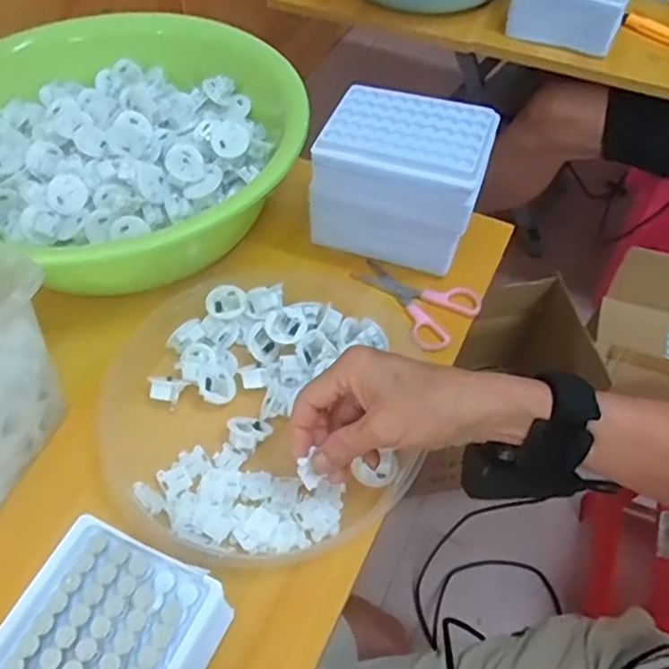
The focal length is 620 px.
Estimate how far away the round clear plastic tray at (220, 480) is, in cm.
47.0
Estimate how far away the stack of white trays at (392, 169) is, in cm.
53.4
